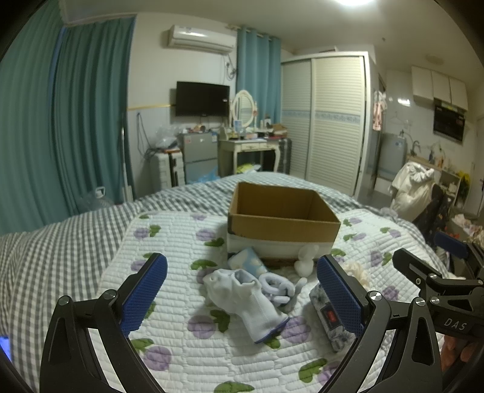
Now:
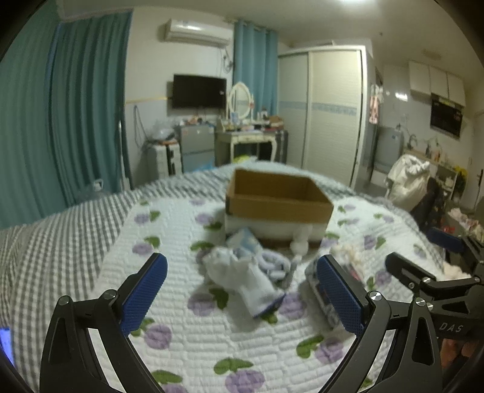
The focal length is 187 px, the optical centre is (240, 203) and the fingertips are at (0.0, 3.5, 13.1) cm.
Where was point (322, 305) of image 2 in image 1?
[326, 329]
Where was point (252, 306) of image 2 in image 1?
[254, 332]
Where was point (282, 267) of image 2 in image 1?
[286, 291]
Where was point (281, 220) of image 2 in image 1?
[285, 240]
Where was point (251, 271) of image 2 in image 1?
[254, 297]
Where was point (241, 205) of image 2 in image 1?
[244, 223]
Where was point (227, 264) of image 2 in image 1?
[229, 288]
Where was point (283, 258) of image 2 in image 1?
[287, 281]
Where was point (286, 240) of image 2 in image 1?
[291, 259]
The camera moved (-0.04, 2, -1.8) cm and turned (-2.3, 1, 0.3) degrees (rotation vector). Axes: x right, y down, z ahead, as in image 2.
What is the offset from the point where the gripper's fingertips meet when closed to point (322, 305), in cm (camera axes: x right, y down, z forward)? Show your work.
Match in image 1: (326, 329)
Lens distortion: too large to triangulate
Depth ≈ 23.2 cm
Right of the camera ≈ 12.4 cm
Down from the camera ≈ 15.5 cm
Offset = (right, down, depth) - fingertips = (12.4, 15.5, 23.2) - (0.0, 3.5, 13.1) = (12.4, 12.0, 10.1) cm
Between the fingers? no
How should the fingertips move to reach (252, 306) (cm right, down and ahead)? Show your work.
Match in image 1: (254, 332)
Lens distortion: too large to triangulate
Depth ≈ 23.0 cm
Right of the camera ≈ 1.7 cm
Down from the camera ≈ 14.2 cm
Offset = (right, down, depth) - fingertips = (1.7, 14.2, 23.0) - (0.0, 3.5, 13.1) = (1.7, 10.7, 9.9) cm
Between the fingers? no
